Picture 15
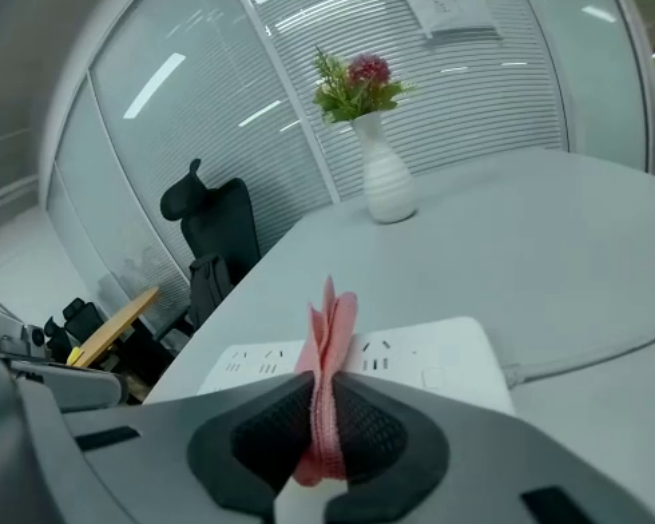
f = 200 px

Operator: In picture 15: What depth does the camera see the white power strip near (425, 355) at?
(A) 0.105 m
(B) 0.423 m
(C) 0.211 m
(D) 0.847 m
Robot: (A) 0.105 m
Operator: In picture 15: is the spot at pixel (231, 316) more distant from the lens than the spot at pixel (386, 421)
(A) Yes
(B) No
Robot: (A) Yes
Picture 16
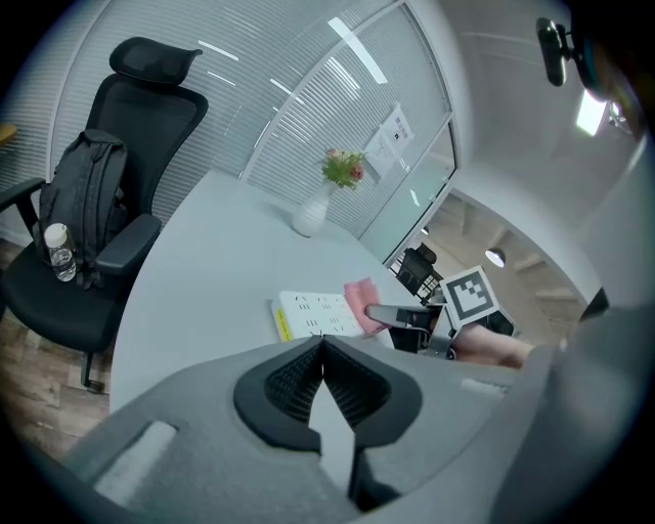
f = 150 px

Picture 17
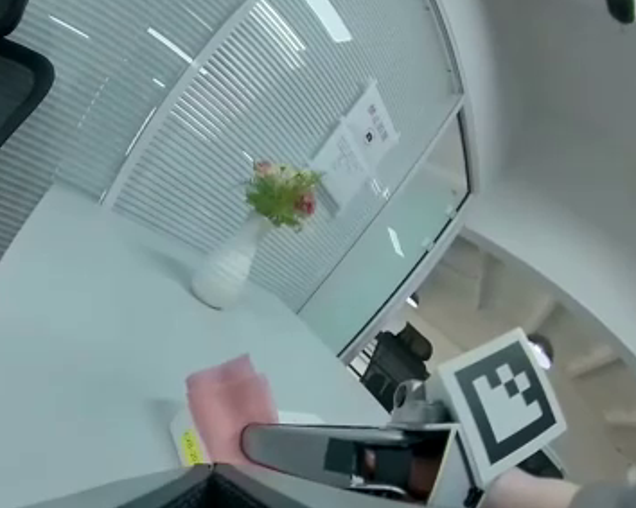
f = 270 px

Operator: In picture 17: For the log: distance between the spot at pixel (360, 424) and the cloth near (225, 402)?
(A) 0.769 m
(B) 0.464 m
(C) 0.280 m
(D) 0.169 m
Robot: (B) 0.464 m
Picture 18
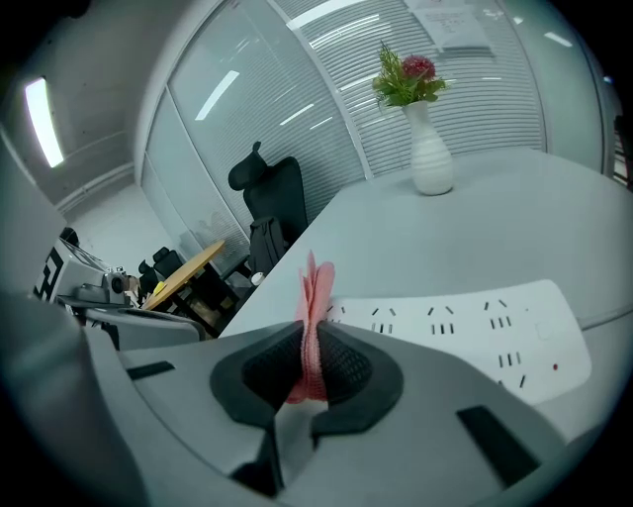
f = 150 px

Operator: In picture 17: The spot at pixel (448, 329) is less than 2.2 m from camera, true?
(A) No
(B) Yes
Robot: (A) No
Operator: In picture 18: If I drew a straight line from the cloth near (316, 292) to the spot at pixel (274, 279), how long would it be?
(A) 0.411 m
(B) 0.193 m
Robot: (B) 0.193 m
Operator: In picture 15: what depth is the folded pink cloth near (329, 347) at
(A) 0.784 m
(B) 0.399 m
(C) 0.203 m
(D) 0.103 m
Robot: (D) 0.103 m
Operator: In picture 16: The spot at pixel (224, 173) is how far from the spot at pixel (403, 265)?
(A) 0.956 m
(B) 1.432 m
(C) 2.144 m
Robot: (C) 2.144 m
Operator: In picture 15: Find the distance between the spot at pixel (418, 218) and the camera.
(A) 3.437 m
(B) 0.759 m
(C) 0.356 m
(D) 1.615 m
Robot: (C) 0.356 m
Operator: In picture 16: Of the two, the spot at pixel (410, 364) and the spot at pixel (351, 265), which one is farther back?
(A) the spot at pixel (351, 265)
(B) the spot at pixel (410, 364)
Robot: (A) the spot at pixel (351, 265)
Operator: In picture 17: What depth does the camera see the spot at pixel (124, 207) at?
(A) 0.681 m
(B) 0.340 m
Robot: (A) 0.681 m
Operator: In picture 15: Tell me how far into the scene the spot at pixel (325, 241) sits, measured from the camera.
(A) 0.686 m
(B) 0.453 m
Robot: (B) 0.453 m
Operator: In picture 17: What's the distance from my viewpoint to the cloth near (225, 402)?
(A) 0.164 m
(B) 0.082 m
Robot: (A) 0.164 m
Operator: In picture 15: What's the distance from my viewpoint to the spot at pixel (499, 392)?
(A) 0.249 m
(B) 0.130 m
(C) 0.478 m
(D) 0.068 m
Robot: (D) 0.068 m
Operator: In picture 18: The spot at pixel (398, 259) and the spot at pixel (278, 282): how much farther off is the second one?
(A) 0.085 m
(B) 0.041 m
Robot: (A) 0.085 m
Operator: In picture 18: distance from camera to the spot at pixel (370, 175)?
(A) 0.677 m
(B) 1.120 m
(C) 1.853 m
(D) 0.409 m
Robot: (A) 0.677 m
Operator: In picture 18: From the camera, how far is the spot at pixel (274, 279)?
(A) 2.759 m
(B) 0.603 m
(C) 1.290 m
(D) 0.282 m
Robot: (D) 0.282 m
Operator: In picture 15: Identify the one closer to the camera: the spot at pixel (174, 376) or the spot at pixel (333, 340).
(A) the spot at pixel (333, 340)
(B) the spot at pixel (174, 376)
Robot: (A) the spot at pixel (333, 340)
